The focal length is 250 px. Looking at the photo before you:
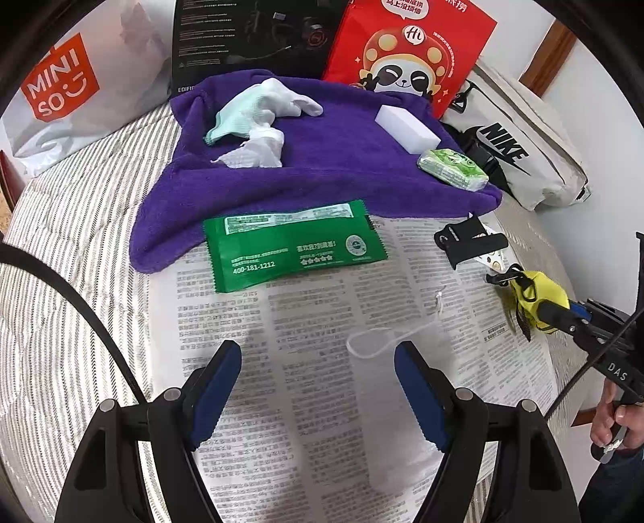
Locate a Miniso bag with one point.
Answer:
(60, 88)

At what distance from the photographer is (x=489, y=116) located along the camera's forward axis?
0.916ft

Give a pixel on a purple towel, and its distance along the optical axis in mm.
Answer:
(322,160), 216 mm

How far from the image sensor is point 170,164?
12.7cm

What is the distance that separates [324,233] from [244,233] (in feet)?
0.184

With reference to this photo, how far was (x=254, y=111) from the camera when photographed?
0.609 feet

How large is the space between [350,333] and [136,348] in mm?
135

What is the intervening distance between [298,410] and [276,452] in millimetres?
28

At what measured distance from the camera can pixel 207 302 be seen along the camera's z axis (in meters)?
0.139

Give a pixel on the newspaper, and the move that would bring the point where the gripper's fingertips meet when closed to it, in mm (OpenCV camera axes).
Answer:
(322,362), offset (3, 14, 10)

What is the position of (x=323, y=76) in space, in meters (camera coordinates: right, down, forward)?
(0.008, -0.284, 0.261)

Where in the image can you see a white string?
(386,338)

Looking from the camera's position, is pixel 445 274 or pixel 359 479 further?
pixel 445 274

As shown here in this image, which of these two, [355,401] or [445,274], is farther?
[445,274]

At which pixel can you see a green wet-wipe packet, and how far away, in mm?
(290, 245), 166 mm

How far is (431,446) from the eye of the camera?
0.415ft

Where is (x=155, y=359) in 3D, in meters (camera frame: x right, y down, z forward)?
(-0.094, 0.047, 0.116)

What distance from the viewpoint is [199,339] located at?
0.422 feet

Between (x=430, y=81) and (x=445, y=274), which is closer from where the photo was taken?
(x=445, y=274)

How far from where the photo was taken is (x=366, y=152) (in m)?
0.243

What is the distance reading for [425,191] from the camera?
7.55 inches

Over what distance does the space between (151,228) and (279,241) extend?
0.290ft

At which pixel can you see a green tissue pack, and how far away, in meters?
[452, 169], 0.223 meters
